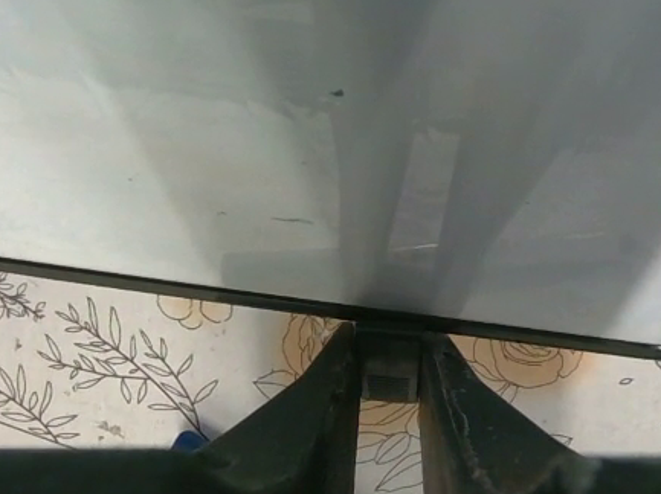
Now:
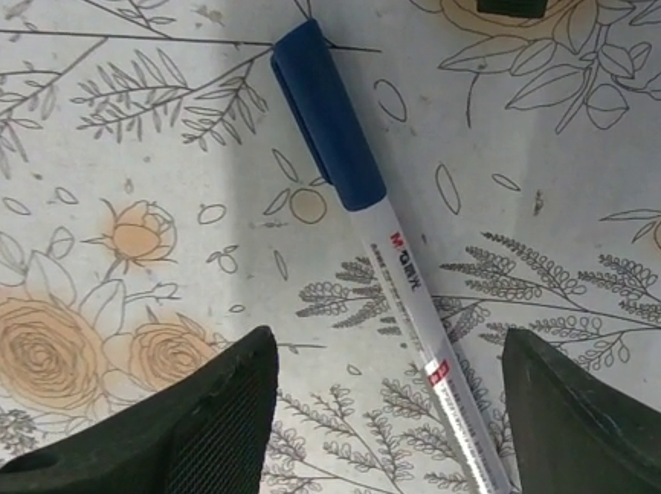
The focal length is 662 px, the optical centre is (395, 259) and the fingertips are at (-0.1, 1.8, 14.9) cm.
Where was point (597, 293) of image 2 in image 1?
out of view
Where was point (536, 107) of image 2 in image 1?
[401, 488]
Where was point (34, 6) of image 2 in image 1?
out of view
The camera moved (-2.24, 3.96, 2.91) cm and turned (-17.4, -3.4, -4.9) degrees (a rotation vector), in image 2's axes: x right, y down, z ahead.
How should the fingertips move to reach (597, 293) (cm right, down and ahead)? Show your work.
Same point in image 1: out of view, so can't triangulate
Estimated depth ≈ 16.3 cm
Right of the camera = (x - centre x) · depth / focal length = (597 - 395) · 16.3 / 662 = 5.0 cm
Down from the camera = (y - centre y) · depth / focal length = (293 - 259) · 16.3 / 662 = 0.8 cm
Offset = (right, down, depth) - fingertips = (5.0, 0.8, 16.3) - (-0.1, 1.8, 14.9) = (5.1, -1.0, 1.4) cm
Would closing now pinch that exact spot? no
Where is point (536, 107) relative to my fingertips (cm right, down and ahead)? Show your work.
Same point in image 1: (401, 488)
Lens distortion: small
Corrected for the turn = (401, 488) rotated by (17.4, 3.4, 4.9) degrees = (429, 280)
Parallax in y = 280 - 107 = 173 px
Pixels from centre = 280 - 259 = 21 px
Depth = (focal length · move down - pixels from centre · move ahead) / parallax = (662 · 3.96 - 21 · 2.91) / 173 = (2621.52 - 61.11) / 173 = 2560.41 / 173 = 14.8 cm
Right of the camera = (x - centre x) · depth / focal length = (536 - 395) · 14.8 / 662 = 3.2 cm
Down from the camera = (y - centre y) · depth / focal length = (107 - 259) · 14.8 / 662 = -3.4 cm
Offset = (right, down, depth) - fingertips = (3.2, -3.4, 14.8) - (-0.1, 1.8, 14.9) = (3.3, -5.2, -0.1) cm
Would closing now pinch that exact spot? no
